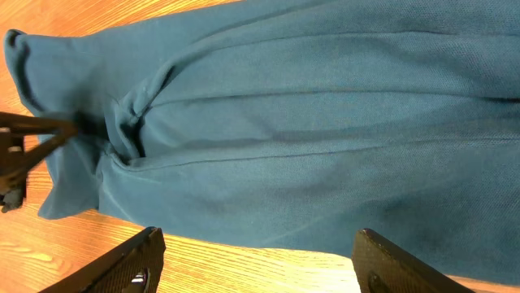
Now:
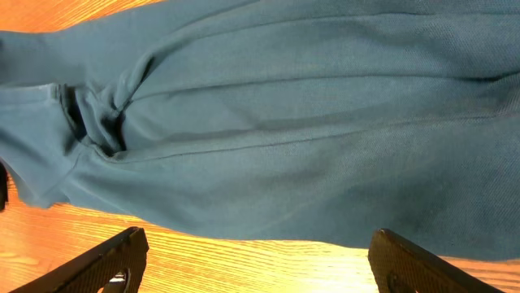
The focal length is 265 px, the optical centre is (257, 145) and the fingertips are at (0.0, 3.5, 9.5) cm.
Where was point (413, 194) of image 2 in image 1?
[430, 212]
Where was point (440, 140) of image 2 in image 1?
[462, 159]
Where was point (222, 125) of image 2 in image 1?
[239, 134]
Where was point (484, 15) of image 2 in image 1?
[509, 36]
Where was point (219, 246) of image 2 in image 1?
[231, 253]
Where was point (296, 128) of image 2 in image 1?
[313, 140]
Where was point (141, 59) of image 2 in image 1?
[162, 68]
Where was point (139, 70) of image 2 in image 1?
[159, 78]
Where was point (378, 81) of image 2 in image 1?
[398, 97]
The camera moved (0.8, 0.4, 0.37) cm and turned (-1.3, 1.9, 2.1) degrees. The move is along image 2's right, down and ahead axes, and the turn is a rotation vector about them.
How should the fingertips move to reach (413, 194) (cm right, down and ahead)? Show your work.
In image 1: (430, 212)
Lens distortion: small
Corrected for the turn = (430, 212) rotated by (1.3, -1.9, -2.1) degrees = (419, 198)
Disparity in x = 419 − 413 = 6 px, too small to triangulate
Depth by eye ≈ 19.6 cm
Right of the camera = (x − centre x) × depth ÷ focal length = (413 − 257) × 19.6 ÷ 265 = 11.5 cm
Down from the camera = (y − centre y) × depth ÷ focal length = (194 − 145) × 19.6 ÷ 265 = 3.6 cm
From the fingertips = (right, down, depth) − fingertips = (11.5, 3.6, 19.6) − (0.0, 3.5, 9.5) = (11.5, 0.1, 10.1) cm
Would closing now pinch that exact spot? no
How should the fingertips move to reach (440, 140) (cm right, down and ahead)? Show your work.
In image 1: (462, 159)
Lens distortion: small
Corrected for the turn = (462, 159) rotated by (1.3, -1.9, -2.1) degrees = (448, 146)
Disparity in x = 448 − 440 = 8 px, too small to triangulate
Depth by eye ≈ 18.6 cm
Right of the camera ≈ 13.0 cm
Down from the camera ≈ -0.3 cm
From the fingertips = (right, down, depth) − fingertips = (13.0, -0.3, 18.6) − (0.0, 3.5, 9.5) = (13.0, -3.8, 9.1) cm
Would closing now pinch that exact spot? no
